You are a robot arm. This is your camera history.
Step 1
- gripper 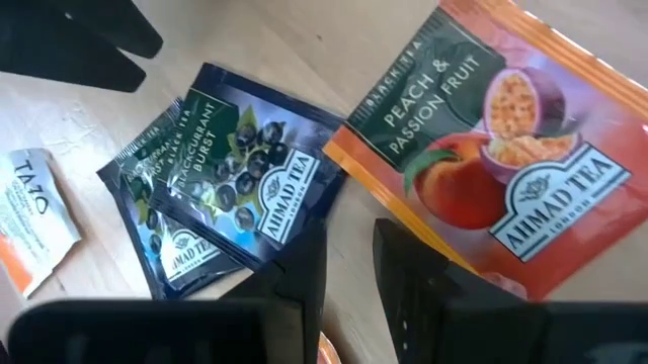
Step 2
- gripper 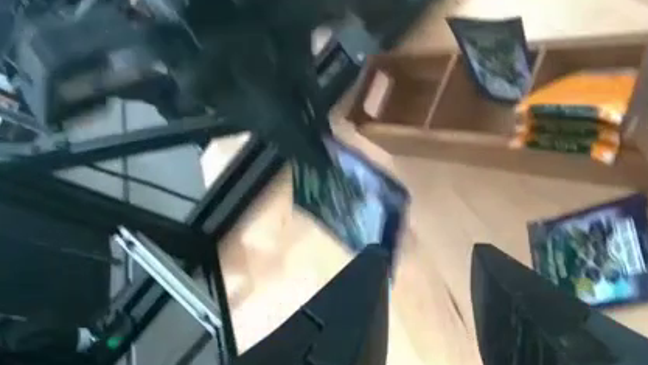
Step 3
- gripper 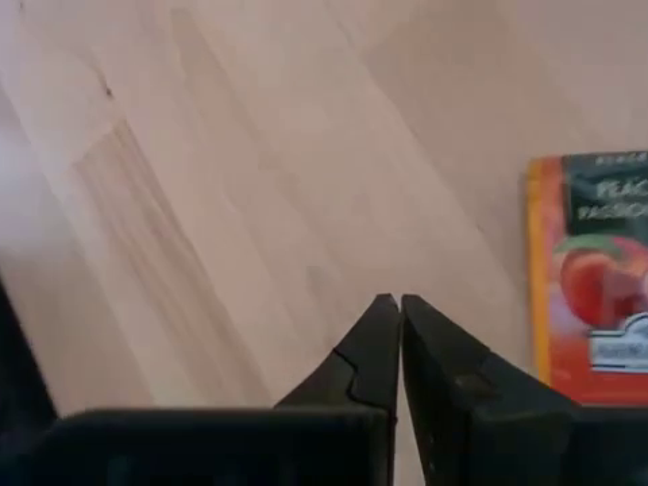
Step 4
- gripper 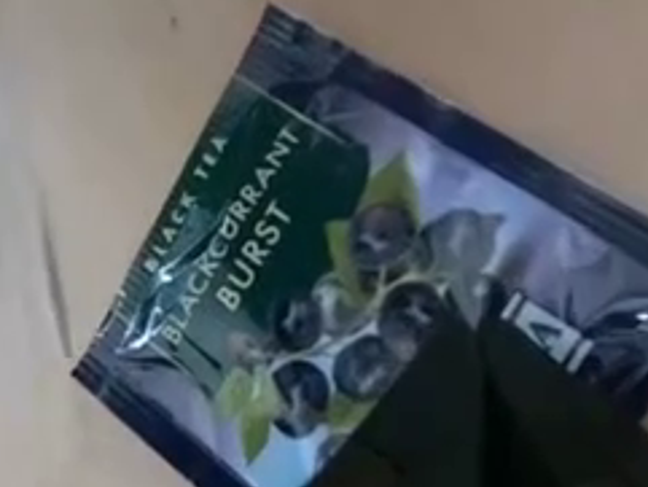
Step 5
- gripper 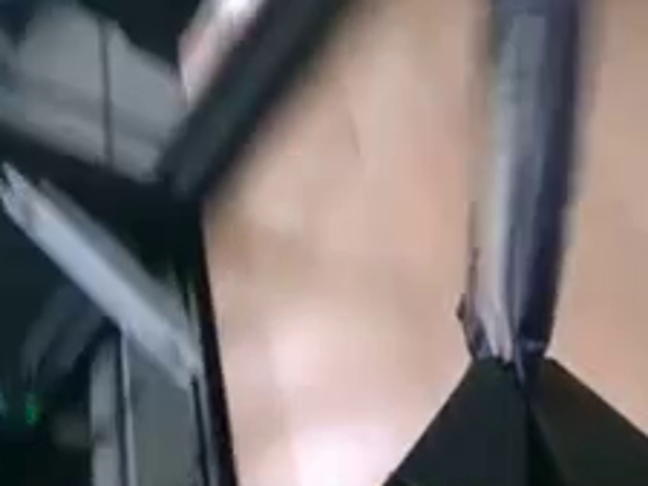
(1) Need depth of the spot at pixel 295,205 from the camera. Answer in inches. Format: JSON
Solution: {"value_in": 19.0}
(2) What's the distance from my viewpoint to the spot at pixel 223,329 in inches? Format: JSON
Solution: {"value_in": 20.0}
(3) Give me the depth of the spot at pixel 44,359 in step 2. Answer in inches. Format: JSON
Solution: {"value_in": 26.7}
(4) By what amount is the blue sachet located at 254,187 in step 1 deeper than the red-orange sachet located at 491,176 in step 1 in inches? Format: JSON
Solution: {"value_in": 1.2}
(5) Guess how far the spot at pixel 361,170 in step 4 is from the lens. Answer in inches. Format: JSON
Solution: {"value_in": 4.3}
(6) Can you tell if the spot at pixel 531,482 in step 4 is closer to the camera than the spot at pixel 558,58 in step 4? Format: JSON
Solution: {"value": true}
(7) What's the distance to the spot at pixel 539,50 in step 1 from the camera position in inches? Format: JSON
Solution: {"value_in": 3.4}
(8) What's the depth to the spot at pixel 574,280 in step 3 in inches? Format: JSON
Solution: {"value_in": 4.9}
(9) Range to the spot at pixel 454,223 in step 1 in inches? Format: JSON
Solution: {"value_in": 3.8}
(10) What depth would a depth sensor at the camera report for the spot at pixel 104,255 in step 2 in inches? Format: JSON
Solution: {"value_in": 24.4}
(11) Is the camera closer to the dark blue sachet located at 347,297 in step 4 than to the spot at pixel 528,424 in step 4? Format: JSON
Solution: {"value": false}
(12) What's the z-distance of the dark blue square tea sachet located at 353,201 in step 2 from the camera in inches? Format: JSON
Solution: {"value_in": 9.7}
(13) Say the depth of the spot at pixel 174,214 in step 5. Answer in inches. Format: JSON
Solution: {"value_in": 22.6}
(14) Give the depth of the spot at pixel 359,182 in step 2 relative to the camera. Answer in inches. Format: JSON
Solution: {"value_in": 9.5}
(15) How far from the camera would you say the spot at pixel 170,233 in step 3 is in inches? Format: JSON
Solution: {"value_in": 7.1}
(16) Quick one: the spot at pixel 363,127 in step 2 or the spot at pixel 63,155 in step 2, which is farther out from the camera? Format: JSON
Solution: {"value": "spot at pixel 63,155 in step 2"}
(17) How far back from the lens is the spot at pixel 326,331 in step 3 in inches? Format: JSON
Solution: {"value_in": 6.1}
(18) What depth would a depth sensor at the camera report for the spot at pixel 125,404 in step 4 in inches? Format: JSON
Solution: {"value_in": 4.8}
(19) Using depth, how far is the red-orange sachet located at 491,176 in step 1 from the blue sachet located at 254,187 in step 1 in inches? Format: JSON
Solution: {"value_in": 3.1}
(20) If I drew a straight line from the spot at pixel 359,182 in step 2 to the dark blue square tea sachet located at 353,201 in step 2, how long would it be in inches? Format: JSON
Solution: {"value_in": 0.4}
